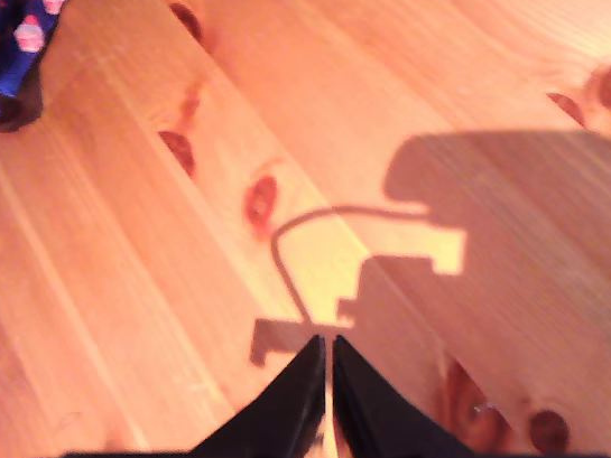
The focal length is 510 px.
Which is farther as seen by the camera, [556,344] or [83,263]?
[83,263]

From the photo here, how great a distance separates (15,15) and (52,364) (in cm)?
20.1

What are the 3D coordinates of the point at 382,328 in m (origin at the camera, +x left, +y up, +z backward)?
(-0.032, -0.041, -0.210)

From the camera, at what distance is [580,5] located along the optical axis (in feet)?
0.657

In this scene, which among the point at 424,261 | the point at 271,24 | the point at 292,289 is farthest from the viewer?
the point at 271,24

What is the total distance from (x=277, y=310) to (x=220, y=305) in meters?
0.030

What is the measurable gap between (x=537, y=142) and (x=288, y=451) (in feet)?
0.547

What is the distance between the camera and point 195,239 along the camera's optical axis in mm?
252

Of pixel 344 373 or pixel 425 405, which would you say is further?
pixel 425 405

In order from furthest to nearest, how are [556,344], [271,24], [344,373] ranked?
[271,24], [556,344], [344,373]

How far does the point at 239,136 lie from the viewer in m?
0.252

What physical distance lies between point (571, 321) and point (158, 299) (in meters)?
0.184

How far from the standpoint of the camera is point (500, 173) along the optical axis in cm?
20.2

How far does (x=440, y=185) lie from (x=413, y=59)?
58mm

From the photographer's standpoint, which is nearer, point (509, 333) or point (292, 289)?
point (509, 333)

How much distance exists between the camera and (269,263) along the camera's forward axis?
234 millimetres

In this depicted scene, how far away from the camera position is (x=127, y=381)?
0.254 meters

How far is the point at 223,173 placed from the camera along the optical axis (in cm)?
25.2

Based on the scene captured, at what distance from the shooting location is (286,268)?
23.1 cm

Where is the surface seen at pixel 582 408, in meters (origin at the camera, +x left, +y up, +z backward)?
(-0.098, -0.064, -0.178)

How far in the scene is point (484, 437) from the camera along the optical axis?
18.8 cm

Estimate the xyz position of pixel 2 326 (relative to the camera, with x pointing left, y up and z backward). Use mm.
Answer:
(170, -55, -292)

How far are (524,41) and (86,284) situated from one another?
239mm
